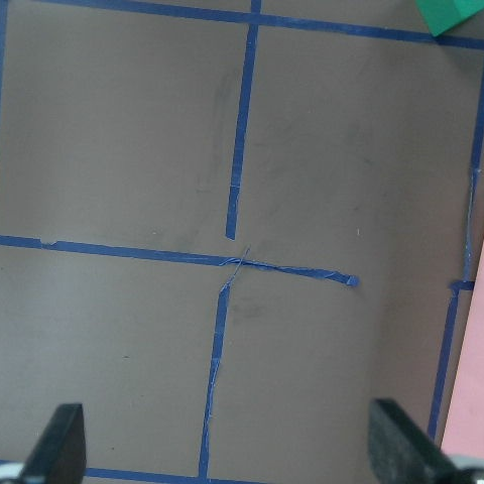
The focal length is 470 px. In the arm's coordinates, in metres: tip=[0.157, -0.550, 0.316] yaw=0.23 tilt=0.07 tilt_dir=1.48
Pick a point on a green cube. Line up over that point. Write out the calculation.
Green cube: at (443, 14)
Spot straight below the gripper: (196, 289)
Gap right in the image ≈ 0.229 m
Gap up in the image ≈ 0.253 m
Image right, in the arm's axes = (cos(yaw), sin(yaw)) = (cos(0.23), sin(0.23)) = (0.974, 0.228)
Image up, in the arm's axes = (-sin(yaw), cos(yaw)) = (-0.228, 0.974)
Move = gap right · image right + gap up · image up = 0.229 · (0.974, 0.228) + 0.253 · (-0.228, 0.974) = (0.165, 0.299) m
Goal = tip + move = (0.157, -0.550) + (0.165, 0.299) = (0.322, -0.251) m
Length of the move = √(0.165² + 0.299²) = 0.342 m
Lined up before the move (within 0.02 m)? 0.342 ≥ 0.02, so no
